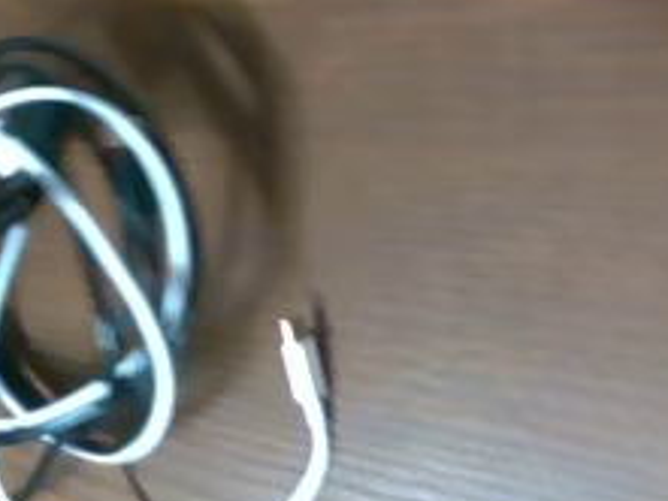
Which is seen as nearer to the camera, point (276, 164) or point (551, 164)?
point (551, 164)

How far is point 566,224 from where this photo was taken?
25.5 cm

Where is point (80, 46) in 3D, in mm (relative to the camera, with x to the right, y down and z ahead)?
(-84, -67, 318)

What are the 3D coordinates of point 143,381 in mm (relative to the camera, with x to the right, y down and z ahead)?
(-58, 40, 293)

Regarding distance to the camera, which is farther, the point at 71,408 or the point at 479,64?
the point at 71,408

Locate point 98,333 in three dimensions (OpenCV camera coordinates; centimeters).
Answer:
(-7.6, 2.7, 30.7)

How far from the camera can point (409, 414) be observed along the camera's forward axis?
0.266 m

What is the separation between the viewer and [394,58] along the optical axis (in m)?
0.276

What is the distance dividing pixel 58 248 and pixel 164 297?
4.9 cm

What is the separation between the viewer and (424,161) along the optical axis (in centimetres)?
27.1

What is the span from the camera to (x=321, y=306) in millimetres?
278

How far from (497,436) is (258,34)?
133mm

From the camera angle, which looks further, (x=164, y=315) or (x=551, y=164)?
(x=164, y=315)

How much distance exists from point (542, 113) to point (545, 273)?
0.040 metres

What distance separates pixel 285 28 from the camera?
11.42 inches

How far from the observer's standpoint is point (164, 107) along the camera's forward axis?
0.997 ft

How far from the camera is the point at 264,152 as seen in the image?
290 mm

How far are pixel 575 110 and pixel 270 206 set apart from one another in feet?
0.281

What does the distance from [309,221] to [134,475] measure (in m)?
0.097

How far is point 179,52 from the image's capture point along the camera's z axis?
304mm

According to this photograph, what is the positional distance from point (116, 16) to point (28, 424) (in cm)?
13.4
